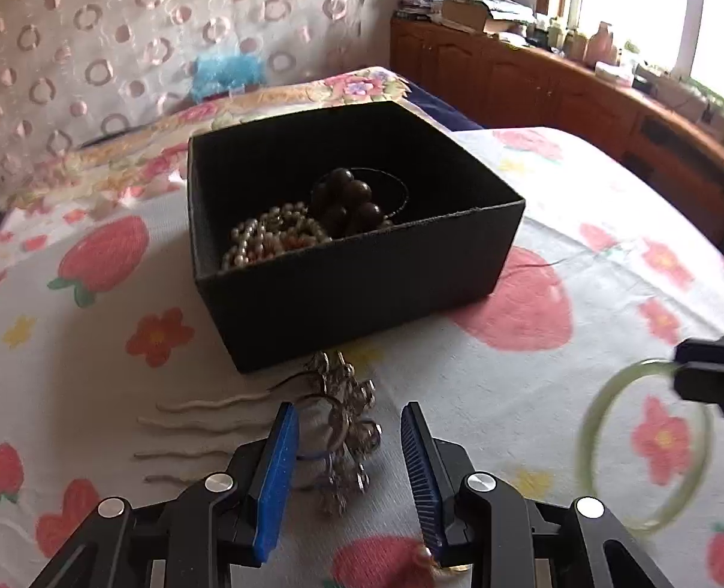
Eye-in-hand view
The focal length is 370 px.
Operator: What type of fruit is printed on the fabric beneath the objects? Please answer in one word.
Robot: Strawberry
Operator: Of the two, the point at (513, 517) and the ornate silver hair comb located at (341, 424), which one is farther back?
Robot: the ornate silver hair comb located at (341, 424)
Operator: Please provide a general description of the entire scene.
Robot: Two dark gripper fingers with blue inner pads reach over a bed-like surface covered in white fabric printed with strawberries and flowers. An open black box holding beaded items stands in the middle, with an ornate silver hair comb in front of it and a pale green bangle to the right. A long wooden cabinet with assorted items on top stands beneath a window in the background.
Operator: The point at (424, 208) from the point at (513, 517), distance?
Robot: 17.2cm
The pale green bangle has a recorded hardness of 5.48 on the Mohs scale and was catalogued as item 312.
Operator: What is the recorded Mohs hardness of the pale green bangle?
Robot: 5.48 on the Mohs scale
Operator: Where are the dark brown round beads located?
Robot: Inside the open black box
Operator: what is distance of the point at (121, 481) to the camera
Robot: 10.7cm
